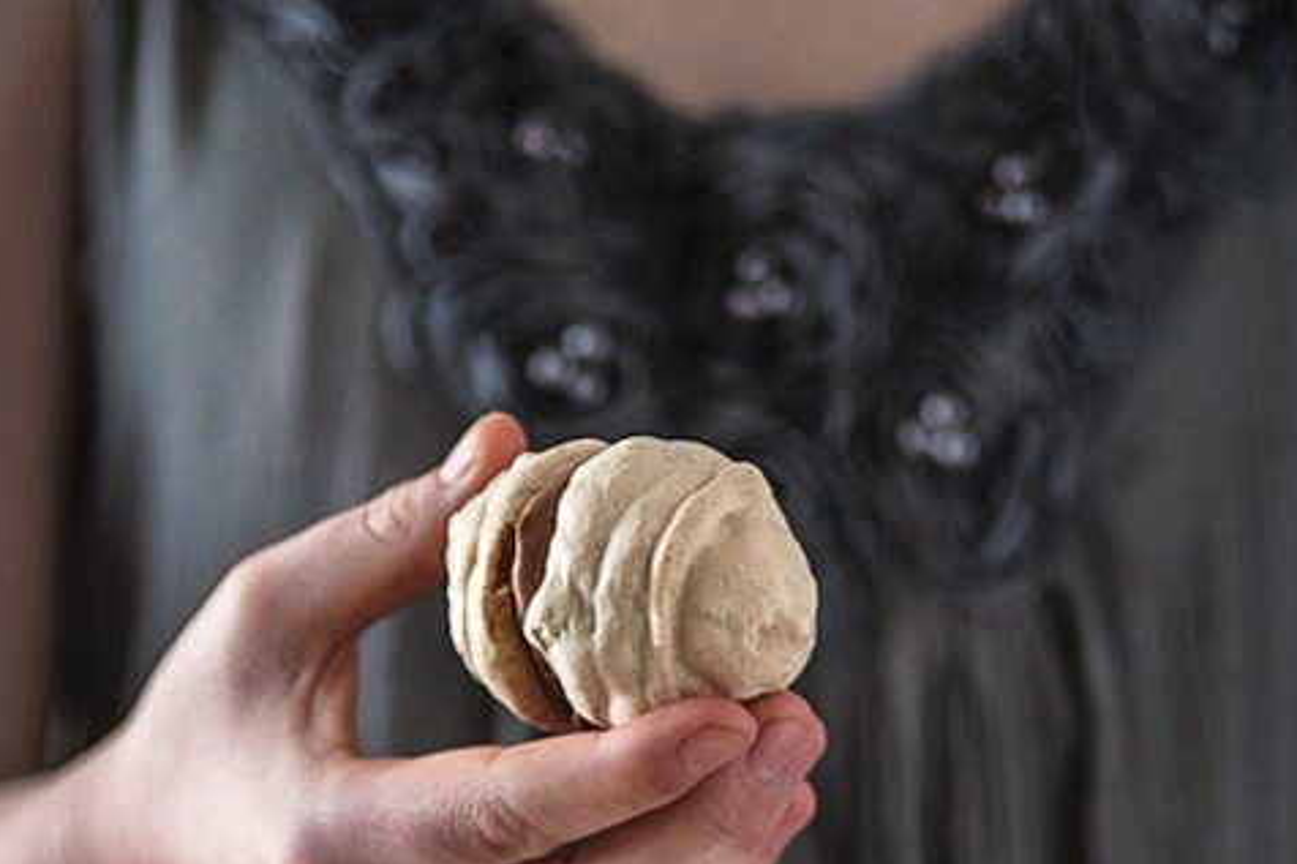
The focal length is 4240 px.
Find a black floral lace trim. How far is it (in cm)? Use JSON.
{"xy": [824, 222], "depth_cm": 100.3}
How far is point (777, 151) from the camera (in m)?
1.012
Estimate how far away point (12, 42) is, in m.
1.040
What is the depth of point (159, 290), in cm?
102.2
